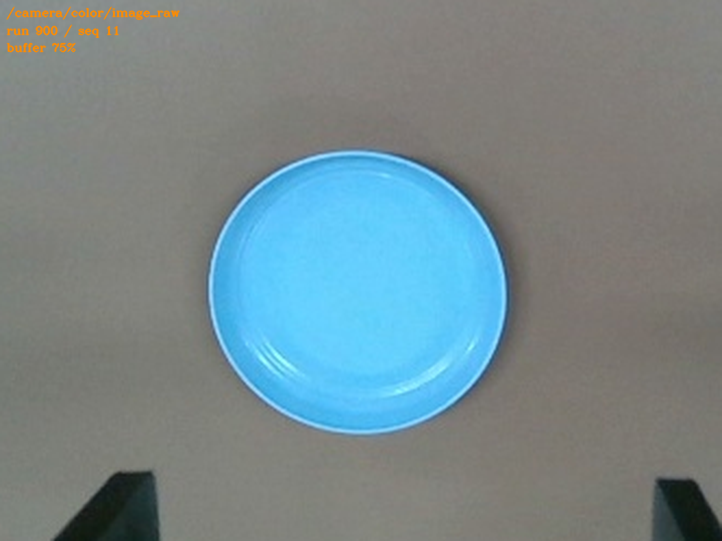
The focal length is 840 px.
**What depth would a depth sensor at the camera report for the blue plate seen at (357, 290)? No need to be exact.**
59 cm.

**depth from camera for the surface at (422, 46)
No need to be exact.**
54 cm.

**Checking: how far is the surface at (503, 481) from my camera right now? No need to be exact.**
62 cm.

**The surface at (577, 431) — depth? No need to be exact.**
60 cm.

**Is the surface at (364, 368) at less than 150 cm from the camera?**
Yes.

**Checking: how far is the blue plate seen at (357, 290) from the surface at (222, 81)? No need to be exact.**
17 cm.

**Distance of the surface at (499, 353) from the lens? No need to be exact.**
59 cm.

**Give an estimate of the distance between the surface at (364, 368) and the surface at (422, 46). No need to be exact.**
22 cm.

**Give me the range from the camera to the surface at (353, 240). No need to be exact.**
58 cm.

